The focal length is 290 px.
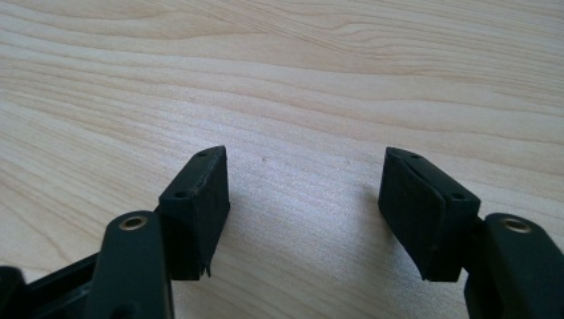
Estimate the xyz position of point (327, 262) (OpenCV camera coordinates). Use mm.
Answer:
(16, 35, 97)

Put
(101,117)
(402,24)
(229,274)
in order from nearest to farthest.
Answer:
(229,274) → (101,117) → (402,24)

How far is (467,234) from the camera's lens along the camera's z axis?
0.216 ft

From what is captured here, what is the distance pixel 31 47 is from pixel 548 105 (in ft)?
0.832

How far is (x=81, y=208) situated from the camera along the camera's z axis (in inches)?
4.19

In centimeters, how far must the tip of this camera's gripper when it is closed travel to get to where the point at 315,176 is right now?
0.5

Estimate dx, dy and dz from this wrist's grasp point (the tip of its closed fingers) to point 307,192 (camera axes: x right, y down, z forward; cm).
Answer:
(0.1, 0.6, -0.3)

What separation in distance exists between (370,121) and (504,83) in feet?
0.238

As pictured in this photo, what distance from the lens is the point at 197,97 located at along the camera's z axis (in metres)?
0.132

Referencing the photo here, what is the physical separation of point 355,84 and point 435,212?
0.085 metres

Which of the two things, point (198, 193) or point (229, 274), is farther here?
point (229, 274)

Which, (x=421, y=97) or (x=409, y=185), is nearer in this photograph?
(x=409, y=185)

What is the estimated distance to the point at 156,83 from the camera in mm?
137

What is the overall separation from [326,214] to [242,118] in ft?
0.179

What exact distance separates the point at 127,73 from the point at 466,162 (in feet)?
0.517

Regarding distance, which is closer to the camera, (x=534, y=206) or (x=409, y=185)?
(x=409, y=185)

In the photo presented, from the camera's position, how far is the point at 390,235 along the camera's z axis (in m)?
0.102

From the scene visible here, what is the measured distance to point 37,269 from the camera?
0.096 m

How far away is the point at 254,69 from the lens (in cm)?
14.1

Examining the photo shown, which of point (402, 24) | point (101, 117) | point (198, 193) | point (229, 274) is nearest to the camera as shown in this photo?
point (198, 193)

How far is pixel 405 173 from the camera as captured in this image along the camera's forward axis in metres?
0.079

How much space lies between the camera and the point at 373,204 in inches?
4.23

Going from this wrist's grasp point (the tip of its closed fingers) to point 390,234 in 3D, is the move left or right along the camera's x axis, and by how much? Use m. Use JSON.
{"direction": "right", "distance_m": 0.030}

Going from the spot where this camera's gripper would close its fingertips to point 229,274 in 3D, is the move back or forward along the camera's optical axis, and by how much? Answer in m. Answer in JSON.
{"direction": "back", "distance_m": 0.017}

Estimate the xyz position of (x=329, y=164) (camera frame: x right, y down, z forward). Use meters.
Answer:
(0.019, 0.002, 0.116)

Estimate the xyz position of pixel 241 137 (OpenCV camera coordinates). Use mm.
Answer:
(-17, -9, 122)

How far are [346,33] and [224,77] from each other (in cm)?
7.0
